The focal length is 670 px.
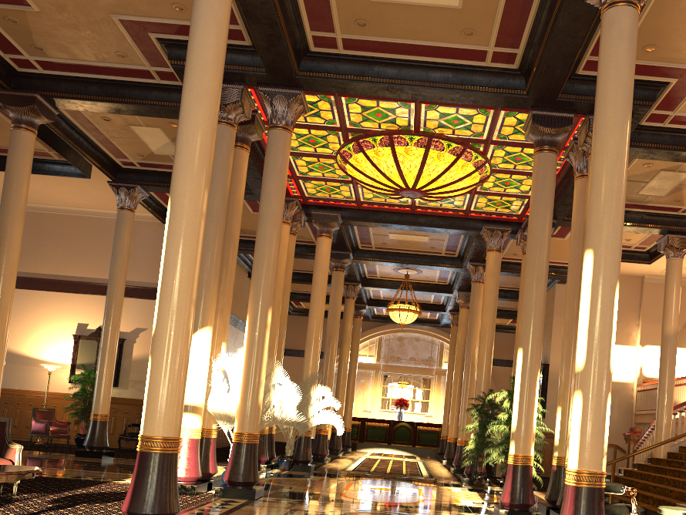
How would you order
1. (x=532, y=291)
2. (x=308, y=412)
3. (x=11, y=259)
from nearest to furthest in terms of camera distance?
(x=532, y=291), (x=11, y=259), (x=308, y=412)

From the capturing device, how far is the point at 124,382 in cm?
1823

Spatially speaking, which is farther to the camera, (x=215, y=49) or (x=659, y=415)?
(x=659, y=415)

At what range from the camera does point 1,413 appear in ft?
60.0

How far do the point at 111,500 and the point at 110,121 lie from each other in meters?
7.44

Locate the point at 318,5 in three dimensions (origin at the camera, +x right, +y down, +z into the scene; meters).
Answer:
(-0.31, -3.02, 8.93)

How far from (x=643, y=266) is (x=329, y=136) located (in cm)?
1111

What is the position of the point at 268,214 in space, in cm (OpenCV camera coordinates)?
(-106, -59, 1008)

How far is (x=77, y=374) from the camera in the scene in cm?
1832

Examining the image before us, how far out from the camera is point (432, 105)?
10.9m

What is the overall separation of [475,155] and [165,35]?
533 cm

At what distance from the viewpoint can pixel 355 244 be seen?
19259mm

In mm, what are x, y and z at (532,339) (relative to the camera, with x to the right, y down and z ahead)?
(2708, 1138, 9289)

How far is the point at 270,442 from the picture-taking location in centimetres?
1479

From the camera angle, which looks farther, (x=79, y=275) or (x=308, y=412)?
(x=79, y=275)

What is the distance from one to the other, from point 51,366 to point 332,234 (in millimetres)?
7938

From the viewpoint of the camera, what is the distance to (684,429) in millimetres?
13649

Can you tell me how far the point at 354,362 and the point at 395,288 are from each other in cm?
453

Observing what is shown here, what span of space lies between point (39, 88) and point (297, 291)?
16.5 m

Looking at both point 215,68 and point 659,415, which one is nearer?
point 215,68

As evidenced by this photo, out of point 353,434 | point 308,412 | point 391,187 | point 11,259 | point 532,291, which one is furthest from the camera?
point 353,434

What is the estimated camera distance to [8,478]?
5.92m

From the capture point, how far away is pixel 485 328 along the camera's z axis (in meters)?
15.0
